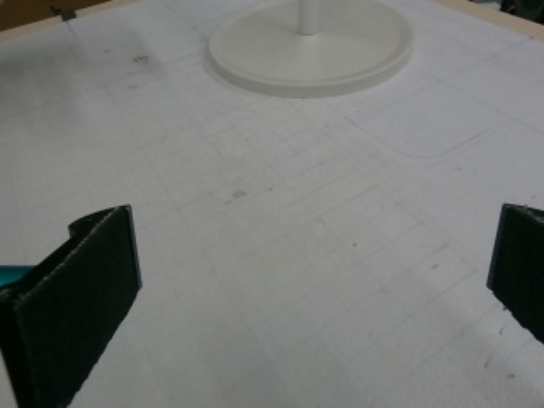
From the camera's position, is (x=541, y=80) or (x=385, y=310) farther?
(x=541, y=80)

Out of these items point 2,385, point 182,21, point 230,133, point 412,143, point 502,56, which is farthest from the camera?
point 182,21

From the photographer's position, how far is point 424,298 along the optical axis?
18.3 cm

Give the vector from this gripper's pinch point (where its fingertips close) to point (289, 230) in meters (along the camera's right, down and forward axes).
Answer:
(0.001, 0.009, 0.107)

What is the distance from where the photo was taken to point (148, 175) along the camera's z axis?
26.3 cm

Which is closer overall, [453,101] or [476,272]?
[476,272]

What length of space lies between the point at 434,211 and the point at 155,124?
22.3 centimetres

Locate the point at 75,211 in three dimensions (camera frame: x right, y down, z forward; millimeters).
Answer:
(-130, 5, 245)

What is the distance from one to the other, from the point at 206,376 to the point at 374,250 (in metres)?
0.108

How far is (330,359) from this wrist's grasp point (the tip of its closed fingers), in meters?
0.086

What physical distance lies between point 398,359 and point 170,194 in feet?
0.551

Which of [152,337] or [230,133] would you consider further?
[230,133]

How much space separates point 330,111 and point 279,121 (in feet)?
0.140

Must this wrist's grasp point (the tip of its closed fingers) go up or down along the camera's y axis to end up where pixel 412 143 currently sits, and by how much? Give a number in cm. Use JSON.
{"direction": "up", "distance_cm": 5.0}

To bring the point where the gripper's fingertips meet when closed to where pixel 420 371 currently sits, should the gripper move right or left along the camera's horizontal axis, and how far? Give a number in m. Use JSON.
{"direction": "right", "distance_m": 0.056}

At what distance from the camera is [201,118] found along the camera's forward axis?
1.010ft

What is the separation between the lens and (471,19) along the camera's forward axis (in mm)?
392

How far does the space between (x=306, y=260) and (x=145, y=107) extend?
8.40 inches

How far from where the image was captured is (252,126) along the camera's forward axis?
293 millimetres

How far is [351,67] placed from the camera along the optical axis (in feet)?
1.052

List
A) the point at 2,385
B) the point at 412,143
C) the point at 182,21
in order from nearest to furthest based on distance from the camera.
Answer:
1. the point at 2,385
2. the point at 412,143
3. the point at 182,21

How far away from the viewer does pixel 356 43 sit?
35.1cm

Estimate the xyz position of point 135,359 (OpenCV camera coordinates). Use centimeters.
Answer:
(-6.5, 7.4, 17.4)

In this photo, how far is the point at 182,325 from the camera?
18.4 cm

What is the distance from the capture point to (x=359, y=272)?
0.196 metres

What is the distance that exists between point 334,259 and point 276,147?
0.346 feet

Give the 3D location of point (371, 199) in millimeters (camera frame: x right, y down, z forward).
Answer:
(62, -3, 230)
